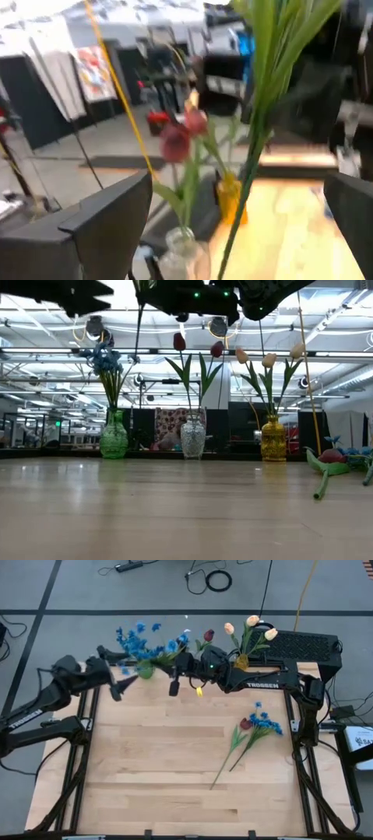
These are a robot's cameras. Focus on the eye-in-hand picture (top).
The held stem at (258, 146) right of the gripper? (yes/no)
Yes
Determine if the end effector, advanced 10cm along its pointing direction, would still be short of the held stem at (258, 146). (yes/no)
No
